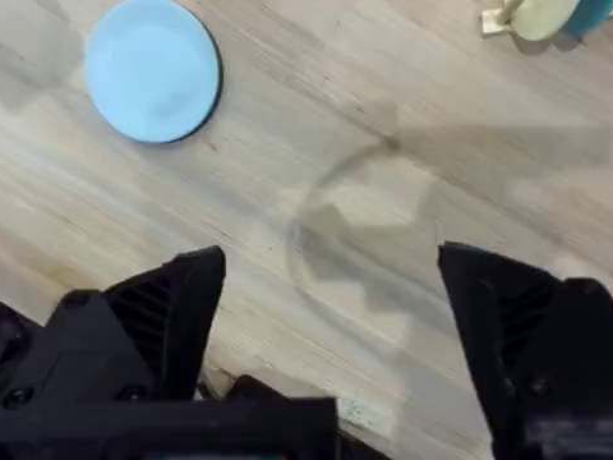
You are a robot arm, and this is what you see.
How far is it from the spot at pixel column 3, row 124 over to the blue plate at column 152, row 69?
Options: 307 mm | 154 mm
154 mm
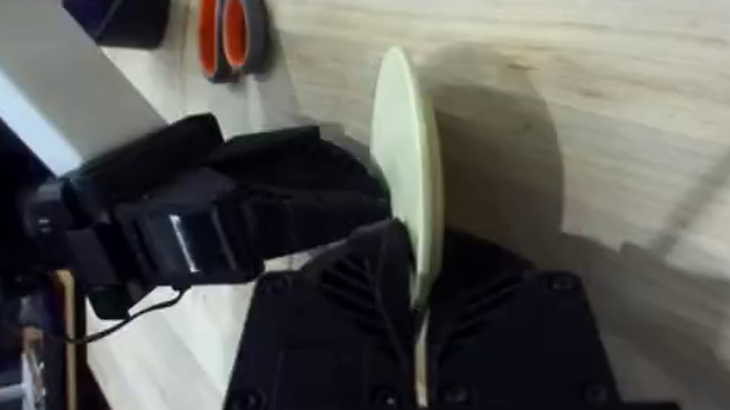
How far is it from the spot at pixel column 599, row 279 over to the spot at pixel column 465, row 94?
Options: 86 mm | 140 mm
86 mm
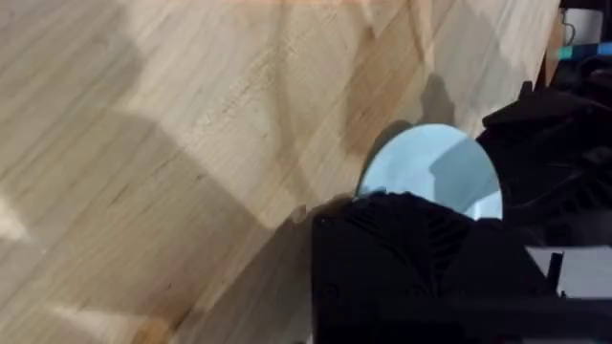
How far is it from the plate at column 430, row 166 over to the spot at pixel column 343, row 180?
Options: 59 mm | 40 mm
59 mm
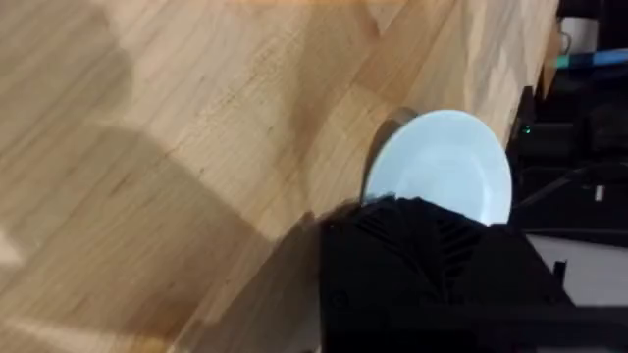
How far is it from the plate at column 446, row 161 over to the spot at pixel column 53, row 269?
Options: 1263 mm | 361 mm | 193 mm | 675 mm
193 mm
